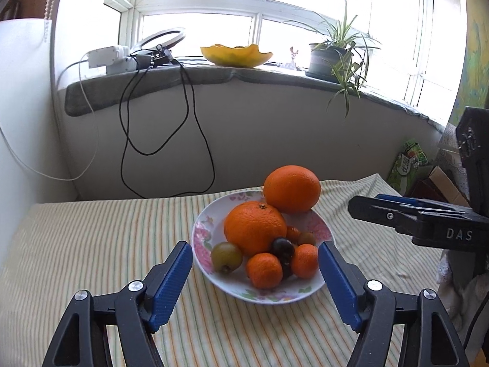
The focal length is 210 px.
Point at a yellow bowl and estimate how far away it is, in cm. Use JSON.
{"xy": [249, 57], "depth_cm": 41.6}
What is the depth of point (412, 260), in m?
0.261
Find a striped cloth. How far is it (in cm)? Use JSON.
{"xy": [221, 344], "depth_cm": 15.9}
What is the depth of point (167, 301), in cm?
7.3
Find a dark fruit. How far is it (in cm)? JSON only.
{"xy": [282, 248], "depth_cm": 20.7}
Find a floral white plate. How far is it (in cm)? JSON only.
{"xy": [207, 232], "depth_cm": 24.9}
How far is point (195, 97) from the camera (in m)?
0.419
